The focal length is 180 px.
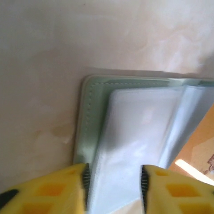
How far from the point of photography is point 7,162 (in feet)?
0.242

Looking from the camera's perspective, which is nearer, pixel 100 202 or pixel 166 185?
pixel 166 185

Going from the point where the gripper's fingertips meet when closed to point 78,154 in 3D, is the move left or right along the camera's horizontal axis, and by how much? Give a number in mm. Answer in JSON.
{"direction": "left", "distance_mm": 20}

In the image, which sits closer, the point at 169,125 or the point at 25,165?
the point at 25,165

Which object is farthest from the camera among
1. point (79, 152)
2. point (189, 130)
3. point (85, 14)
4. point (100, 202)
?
point (189, 130)

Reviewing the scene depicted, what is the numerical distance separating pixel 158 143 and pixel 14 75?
0.105 meters

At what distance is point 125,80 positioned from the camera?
0.091 metres

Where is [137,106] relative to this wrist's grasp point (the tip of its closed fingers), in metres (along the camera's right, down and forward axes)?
(0.013, -0.035, 0.006)

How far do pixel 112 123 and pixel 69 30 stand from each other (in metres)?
0.049

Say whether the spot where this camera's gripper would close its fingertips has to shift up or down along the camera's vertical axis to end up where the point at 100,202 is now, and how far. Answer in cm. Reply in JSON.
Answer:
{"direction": "down", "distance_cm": 3.0}

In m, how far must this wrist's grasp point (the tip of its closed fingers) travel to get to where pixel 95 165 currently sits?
0.014

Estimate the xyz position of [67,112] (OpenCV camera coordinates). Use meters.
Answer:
(-0.018, 0.003, 0.081)

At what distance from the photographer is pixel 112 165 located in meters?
0.108

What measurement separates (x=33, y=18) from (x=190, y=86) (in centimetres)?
11.3

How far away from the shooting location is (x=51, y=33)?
2.47 inches

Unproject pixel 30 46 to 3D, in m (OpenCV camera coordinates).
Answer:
(-0.026, -0.021, 0.061)

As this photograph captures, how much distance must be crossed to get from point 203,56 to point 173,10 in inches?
2.08

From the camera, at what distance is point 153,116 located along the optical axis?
11.1 cm

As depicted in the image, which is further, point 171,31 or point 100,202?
point 100,202

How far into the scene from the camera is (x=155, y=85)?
0.350ft

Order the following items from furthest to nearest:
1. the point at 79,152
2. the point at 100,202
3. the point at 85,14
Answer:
the point at 100,202 > the point at 79,152 > the point at 85,14

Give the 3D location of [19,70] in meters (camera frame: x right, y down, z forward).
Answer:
(-0.030, -0.013, 0.062)

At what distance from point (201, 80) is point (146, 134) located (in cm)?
6.8

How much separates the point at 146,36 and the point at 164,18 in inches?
0.57

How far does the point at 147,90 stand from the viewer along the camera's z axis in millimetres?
100

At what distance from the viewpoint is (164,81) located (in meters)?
0.111

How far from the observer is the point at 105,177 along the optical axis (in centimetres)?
10.9
